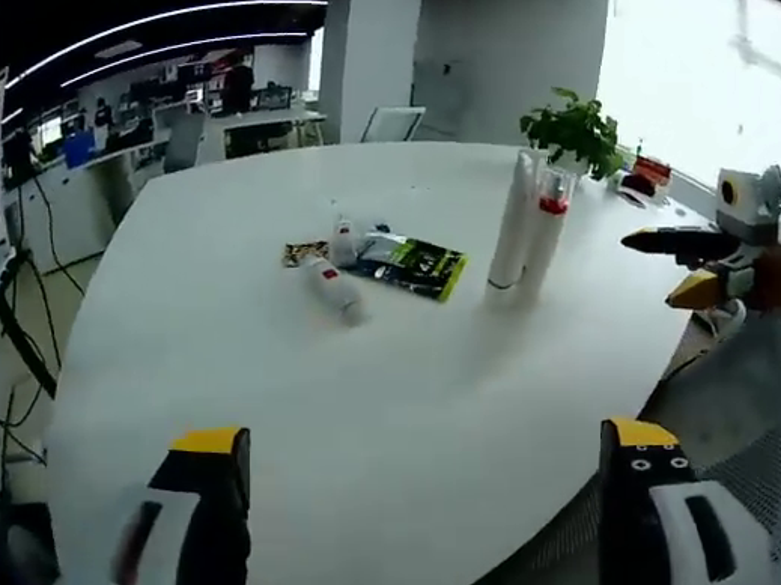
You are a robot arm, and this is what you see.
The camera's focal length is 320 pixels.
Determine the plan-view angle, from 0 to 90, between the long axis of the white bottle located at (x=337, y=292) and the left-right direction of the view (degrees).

48°

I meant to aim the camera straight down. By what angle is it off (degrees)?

53°

